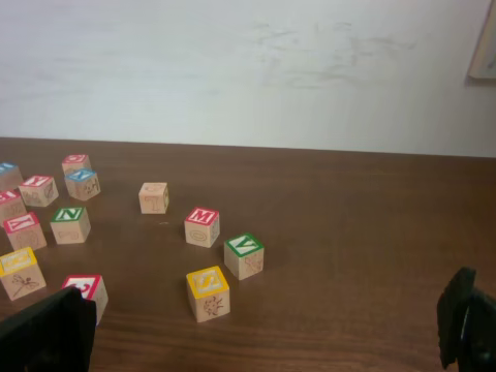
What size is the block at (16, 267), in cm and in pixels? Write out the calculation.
Real span ≈ 4.1 cm
Opposite edges: (11, 253), (27, 293)
Span in pixels = sqrt((27 - 11)^2 + (293 - 253)^2) = 43 px
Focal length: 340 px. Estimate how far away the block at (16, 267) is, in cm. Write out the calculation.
Depth = focal length * real span / span in pixels = 340 * 4.1 / 43 = 32.4 cm
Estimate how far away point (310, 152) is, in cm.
61.4
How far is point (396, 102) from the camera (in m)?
0.572
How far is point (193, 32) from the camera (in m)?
0.535
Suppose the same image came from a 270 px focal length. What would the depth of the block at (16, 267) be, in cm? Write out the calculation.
Depth = focal length * real span / span in pixels = 270 * 4.1 / 43 = 25.7 cm
